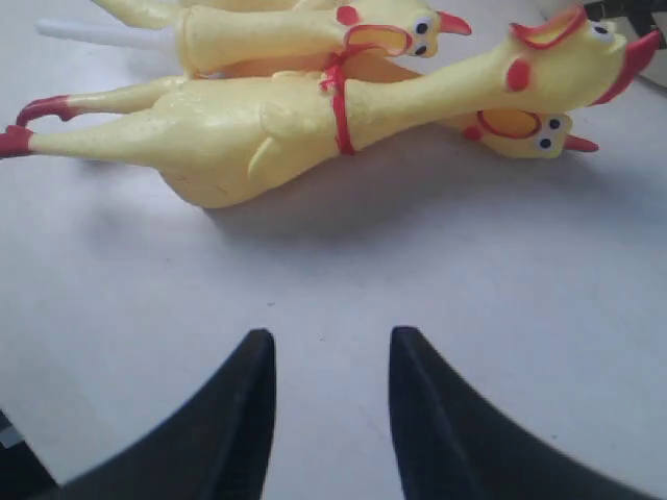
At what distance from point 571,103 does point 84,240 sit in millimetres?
318

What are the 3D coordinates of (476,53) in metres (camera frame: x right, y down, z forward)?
(0.103, -0.125, 0.369)

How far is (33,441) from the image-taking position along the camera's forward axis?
320mm

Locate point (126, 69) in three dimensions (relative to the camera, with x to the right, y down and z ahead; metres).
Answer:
(-0.159, -0.123, 0.401)

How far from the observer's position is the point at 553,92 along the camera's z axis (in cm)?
26.5

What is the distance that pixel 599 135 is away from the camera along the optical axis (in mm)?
338

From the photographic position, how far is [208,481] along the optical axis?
0.062 meters

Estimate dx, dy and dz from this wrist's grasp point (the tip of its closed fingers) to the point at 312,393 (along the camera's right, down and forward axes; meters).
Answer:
(-0.011, 0.067, 0.188)

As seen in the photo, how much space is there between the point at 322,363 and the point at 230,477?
245mm

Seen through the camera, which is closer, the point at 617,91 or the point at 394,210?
the point at 617,91

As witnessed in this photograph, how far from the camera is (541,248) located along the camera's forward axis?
31.9 cm

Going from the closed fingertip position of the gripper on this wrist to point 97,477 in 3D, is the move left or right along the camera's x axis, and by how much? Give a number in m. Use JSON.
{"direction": "left", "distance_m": 0.028}

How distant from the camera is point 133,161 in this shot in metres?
0.285

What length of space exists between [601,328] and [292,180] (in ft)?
0.696

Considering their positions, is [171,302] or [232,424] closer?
[232,424]

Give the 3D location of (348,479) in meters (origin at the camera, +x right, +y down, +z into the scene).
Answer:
(0.009, 0.142, 0.291)

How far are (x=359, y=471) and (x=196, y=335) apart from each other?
0.128 m

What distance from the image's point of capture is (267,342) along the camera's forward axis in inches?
4.38

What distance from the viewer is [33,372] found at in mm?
334

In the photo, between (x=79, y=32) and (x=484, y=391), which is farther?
(x=79, y=32)

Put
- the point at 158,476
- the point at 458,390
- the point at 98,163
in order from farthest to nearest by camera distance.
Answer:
1. the point at 98,163
2. the point at 458,390
3. the point at 158,476

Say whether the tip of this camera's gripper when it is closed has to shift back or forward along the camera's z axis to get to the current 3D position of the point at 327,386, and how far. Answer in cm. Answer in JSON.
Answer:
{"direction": "forward", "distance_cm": 18.8}

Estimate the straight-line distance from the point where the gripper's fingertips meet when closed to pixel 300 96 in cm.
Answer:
19.3

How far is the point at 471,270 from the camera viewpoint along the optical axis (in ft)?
1.051

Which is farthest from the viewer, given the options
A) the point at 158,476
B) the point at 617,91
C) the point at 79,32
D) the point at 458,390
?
the point at 79,32

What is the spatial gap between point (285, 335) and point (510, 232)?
156 mm

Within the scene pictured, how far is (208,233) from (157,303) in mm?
56
